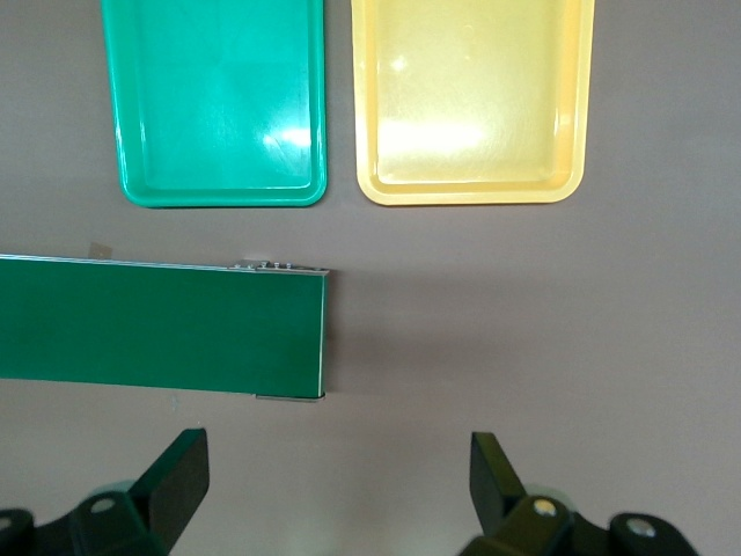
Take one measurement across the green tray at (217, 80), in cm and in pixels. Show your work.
Actual span ~ 25.1 cm
Edges: (112, 103), (323, 102)
Apparent span = sqrt((323 - 112)**2 + (103 - 102)**2) = 211 px
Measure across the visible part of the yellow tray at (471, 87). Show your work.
Actual span ~ 26.5 cm
Edges: (356, 102), (587, 102)
Apparent span = 587 - 356 = 231 px
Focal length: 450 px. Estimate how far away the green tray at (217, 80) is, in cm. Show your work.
Depth = focal length * actual span / apparent span = 450 * 25.1 / 211 = 53.5 cm
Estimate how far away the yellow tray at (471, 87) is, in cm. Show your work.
Depth = focal length * actual span / apparent span = 450 * 26.5 / 231 = 51.6 cm
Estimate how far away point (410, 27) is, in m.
0.519
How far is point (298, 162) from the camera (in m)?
0.553
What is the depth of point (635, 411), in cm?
59.5
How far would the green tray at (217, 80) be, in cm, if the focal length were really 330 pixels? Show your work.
Depth = focal length * actual span / apparent span = 330 * 25.1 / 211 = 39.3 cm
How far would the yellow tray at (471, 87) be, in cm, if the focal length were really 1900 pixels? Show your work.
Depth = focal length * actual span / apparent span = 1900 * 26.5 / 231 = 218.0 cm
